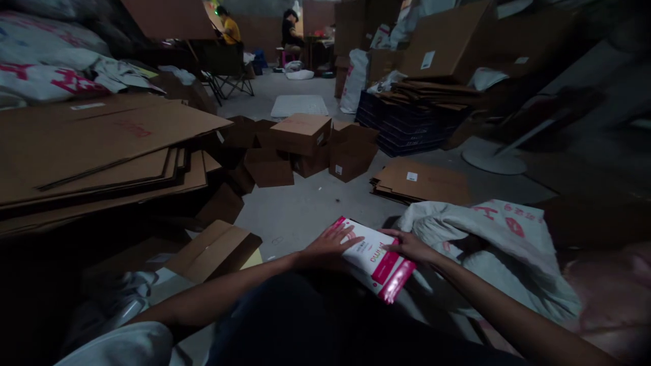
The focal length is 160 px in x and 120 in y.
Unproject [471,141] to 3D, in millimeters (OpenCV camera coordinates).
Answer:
(1309, -475, 1375)

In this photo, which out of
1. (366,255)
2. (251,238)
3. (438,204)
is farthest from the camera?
(251,238)

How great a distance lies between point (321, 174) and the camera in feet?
3.503

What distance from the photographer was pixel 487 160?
1.146 metres

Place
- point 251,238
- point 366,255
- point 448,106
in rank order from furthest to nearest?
point 448,106
point 251,238
point 366,255

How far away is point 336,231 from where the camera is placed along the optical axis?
46.7cm

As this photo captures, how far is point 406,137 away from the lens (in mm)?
1098

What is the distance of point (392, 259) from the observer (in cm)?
41.4

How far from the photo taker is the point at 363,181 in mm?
1012

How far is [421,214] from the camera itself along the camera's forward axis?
1.776 feet

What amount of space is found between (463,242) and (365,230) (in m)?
0.375

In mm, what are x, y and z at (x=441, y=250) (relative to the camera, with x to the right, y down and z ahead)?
(373, 278, 487)

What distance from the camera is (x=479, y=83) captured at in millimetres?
1217

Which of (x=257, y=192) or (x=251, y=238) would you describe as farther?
(x=257, y=192)

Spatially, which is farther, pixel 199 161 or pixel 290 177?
pixel 290 177

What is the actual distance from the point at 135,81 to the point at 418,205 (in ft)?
4.694

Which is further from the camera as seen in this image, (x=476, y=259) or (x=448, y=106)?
(x=448, y=106)

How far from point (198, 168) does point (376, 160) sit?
101.8 cm

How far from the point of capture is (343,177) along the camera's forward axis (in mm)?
1012

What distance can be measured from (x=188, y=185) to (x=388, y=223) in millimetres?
848

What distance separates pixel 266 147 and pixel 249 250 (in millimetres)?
668

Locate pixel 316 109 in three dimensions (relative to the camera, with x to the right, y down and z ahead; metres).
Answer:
(-0.032, -0.717, 1.163)

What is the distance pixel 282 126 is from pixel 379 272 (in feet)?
2.528
